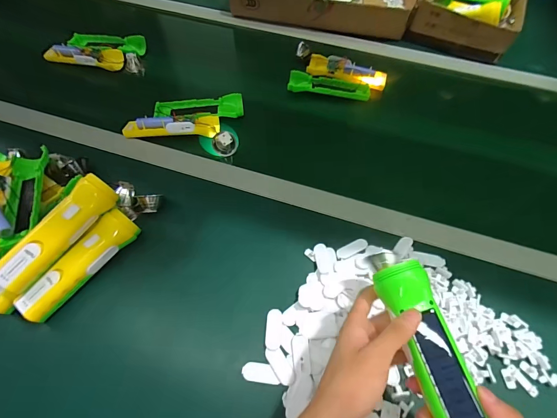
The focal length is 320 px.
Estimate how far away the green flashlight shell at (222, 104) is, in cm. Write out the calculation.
Endpoints: (154, 106), (243, 106)
Physical size ≈ 16.7 cm
Size in pixels = 243 − 154 = 89 px
Depth = focal length × physical size ÷ size in pixels = 320 × 16.7 ÷ 89 = 60.0 cm
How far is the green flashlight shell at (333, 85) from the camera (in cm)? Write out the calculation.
Endpoints: (288, 80), (370, 96)
Physical size ≈ 16.6 cm
Size in pixels = √((370 − 288)² + (96 − 80)²) = 84 px
Depth = focal length × physical size ÷ size in pixels = 320 × 16.6 ÷ 84 = 63.2 cm
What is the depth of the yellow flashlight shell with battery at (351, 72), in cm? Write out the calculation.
Endpoints: (308, 62), (386, 80)
Physical size ≈ 16.5 cm
Size in pixels = √((386 − 308)² + (80 − 62)²) = 80 px
Depth = focal length × physical size ÷ size in pixels = 320 × 16.5 ÷ 80 = 66.0 cm
